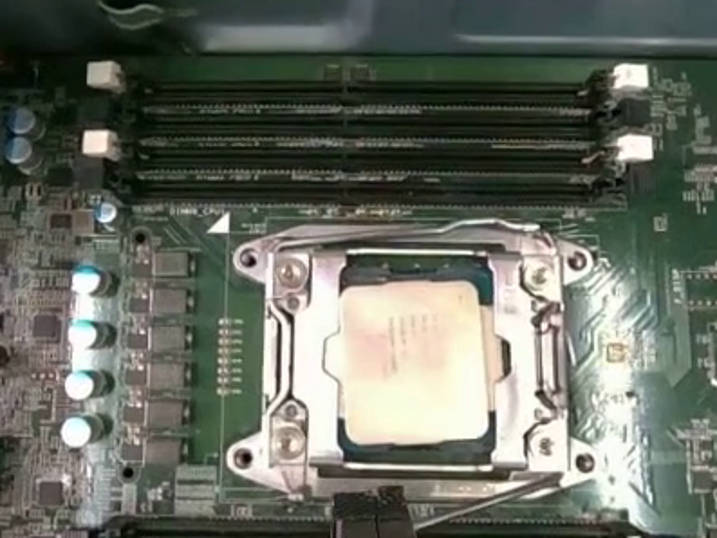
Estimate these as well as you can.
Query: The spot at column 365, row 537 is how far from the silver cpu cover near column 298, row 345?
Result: 7.0 cm
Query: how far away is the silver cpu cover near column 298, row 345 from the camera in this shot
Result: 19.7 cm
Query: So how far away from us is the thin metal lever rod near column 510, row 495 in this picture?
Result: 19.8 cm
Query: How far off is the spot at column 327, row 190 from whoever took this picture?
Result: 20.5 cm
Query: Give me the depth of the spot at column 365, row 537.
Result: 13.5 cm
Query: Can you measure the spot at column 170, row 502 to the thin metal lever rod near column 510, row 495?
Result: 9.3 cm
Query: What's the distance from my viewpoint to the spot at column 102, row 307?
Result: 20.2 cm
